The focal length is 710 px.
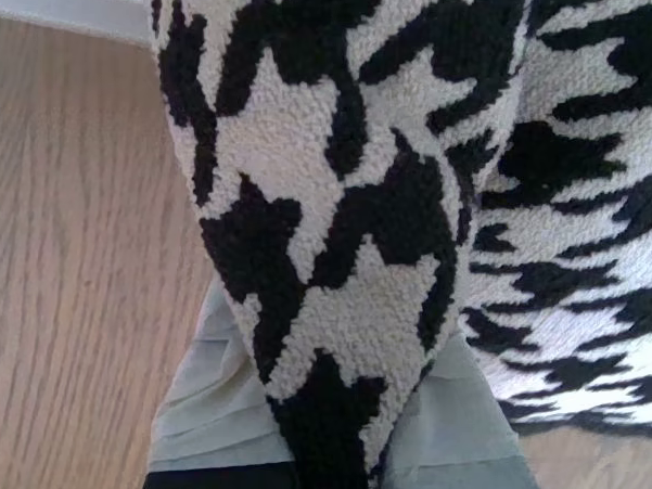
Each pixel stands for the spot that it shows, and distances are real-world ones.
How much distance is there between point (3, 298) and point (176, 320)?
8.5cm

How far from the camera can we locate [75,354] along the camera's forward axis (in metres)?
0.341

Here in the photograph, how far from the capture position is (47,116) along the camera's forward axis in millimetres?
302

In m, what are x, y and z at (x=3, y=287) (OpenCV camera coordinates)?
(-0.150, 0.020, 0.316)

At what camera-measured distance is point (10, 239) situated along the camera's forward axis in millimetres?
310

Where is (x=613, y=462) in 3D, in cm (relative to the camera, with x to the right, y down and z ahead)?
(21.2, 16.3, 54.8)

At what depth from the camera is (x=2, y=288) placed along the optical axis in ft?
1.035

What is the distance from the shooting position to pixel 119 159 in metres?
0.322

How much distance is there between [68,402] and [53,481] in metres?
0.046

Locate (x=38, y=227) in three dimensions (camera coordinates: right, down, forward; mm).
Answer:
(-132, -8, 314)

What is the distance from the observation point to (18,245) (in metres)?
0.313

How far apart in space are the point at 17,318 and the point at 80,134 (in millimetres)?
93

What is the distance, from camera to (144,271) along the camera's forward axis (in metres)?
0.343

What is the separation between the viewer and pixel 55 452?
1.150 feet

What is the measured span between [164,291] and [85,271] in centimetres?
4.1

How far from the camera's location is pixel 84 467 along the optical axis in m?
0.361
